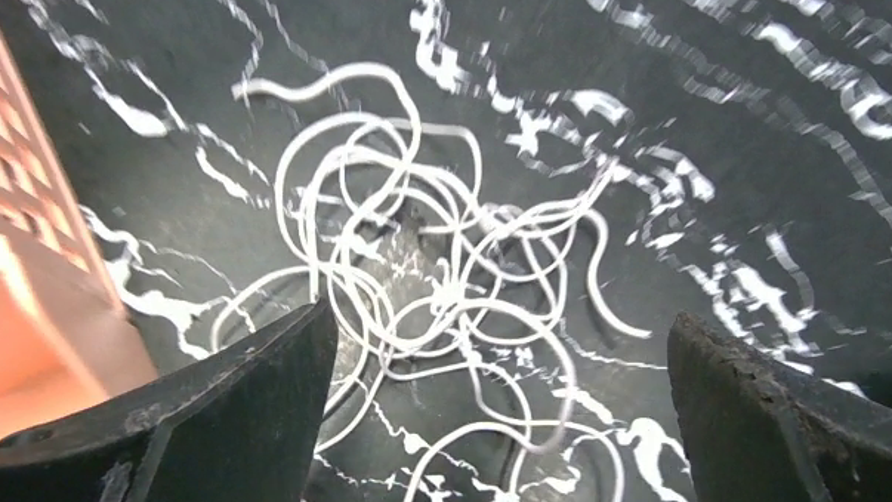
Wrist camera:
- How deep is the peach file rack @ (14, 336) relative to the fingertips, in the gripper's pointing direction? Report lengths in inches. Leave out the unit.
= 0.5
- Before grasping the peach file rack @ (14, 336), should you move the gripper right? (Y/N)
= N.
